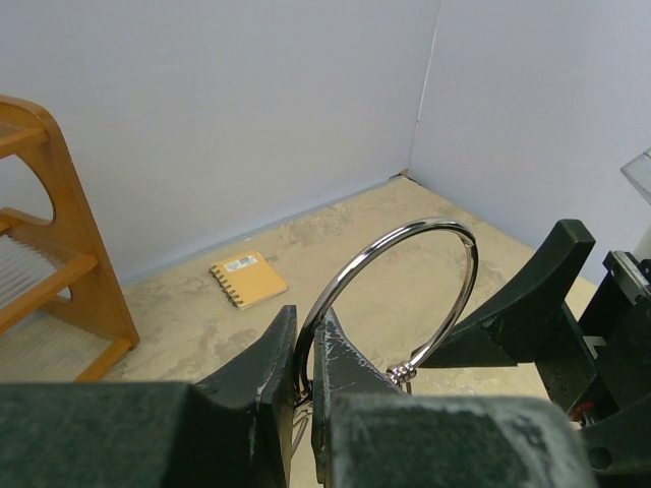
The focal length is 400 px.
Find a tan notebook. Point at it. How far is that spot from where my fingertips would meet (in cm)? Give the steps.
Where the fingertips would meet: pixel (308, 314), depth ≈ 14.8 cm
Tan notebook: pixel (247, 279), depth ≈ 59.9 cm
Forward = object depth - fingertip depth = 59.9 - 14.8 = 45.1 cm
Right of the fingertips ≈ -11.7 cm
Down from the fingertips ≈ 2.3 cm
Distance = sqrt(forward^2 + right^2 + down^2) = sqrt(45.1^2 + (-11.7)^2 + 2.3^2) = 46.6 cm
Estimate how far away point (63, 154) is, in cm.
33.2
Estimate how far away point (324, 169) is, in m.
0.78
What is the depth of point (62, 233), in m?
0.40
